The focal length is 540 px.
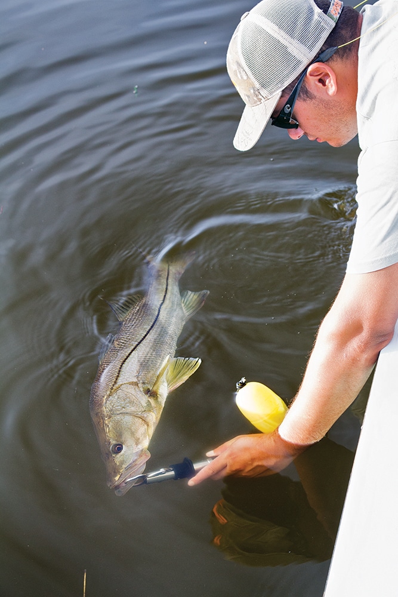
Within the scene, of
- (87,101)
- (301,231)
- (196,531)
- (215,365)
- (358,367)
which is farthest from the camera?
(87,101)

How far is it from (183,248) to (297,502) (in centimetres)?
244

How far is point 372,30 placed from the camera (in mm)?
2266

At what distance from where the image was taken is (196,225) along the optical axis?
4.87m

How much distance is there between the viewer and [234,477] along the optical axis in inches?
114

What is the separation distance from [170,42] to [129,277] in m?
5.31

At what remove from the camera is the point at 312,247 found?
14.3 feet

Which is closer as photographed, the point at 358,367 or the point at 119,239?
the point at 358,367

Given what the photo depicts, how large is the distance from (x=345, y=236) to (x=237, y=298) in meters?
1.12

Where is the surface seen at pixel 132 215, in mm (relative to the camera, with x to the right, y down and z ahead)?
(-644, -802, 5172)

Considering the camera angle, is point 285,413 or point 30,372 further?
point 30,372

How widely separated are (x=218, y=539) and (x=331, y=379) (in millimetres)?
1053

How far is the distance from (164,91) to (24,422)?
17.1 feet

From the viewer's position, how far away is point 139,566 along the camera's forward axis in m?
2.65

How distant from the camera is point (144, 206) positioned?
5.27m

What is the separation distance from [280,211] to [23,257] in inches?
92.1

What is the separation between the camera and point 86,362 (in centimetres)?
373

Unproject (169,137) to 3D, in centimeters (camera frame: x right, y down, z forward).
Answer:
(-34, -188, 627)

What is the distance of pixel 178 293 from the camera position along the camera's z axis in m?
3.96

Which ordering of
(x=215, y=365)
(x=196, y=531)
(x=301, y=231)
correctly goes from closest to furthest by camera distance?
(x=196, y=531) → (x=215, y=365) → (x=301, y=231)

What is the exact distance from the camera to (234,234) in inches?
183

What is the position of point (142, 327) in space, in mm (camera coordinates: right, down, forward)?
(-381, 195, 3609)

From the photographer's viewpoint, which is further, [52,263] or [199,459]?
[52,263]
